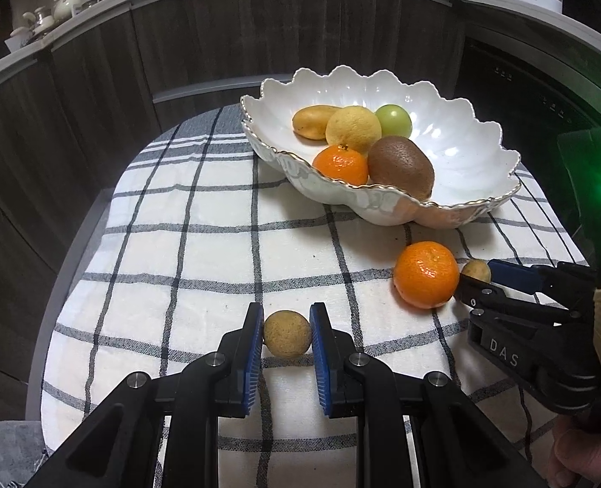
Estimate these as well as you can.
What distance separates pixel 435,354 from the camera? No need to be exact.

Roughly 141 mm

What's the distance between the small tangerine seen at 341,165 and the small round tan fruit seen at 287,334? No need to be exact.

Roughly 141 mm

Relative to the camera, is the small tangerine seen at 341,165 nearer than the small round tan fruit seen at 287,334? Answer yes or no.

No

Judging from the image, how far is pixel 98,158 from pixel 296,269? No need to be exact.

Roughly 1022 mm

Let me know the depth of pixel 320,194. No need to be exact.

Roughly 175 mm

